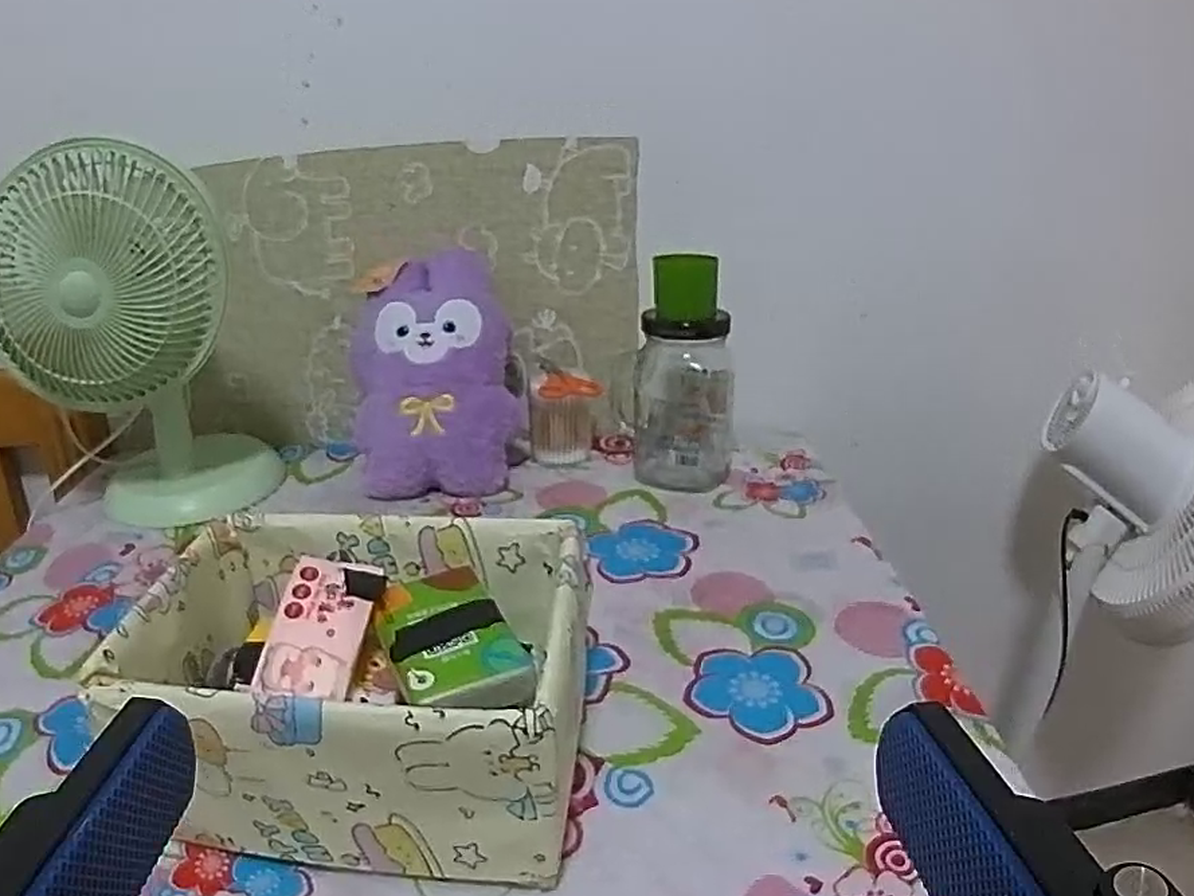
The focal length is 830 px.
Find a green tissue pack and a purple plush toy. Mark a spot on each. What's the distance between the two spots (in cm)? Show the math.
Green tissue pack: pixel (446, 640), depth ≈ 33.9 cm
Purple plush toy: pixel (439, 421), depth ≈ 65.7 cm
Difference across the image ≈ 11.7 cm
Depth difference = 65.7 − 33.9 = 31.8 cm
Total distance = √(difference across the image² + depth difference²) = √(11.7² + 31.8²) = 33.9 cm
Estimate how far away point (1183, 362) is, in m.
0.74
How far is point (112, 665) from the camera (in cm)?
31.0
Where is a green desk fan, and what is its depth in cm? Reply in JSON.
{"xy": [96, 263], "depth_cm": 52.0}
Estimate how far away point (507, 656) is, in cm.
33.0
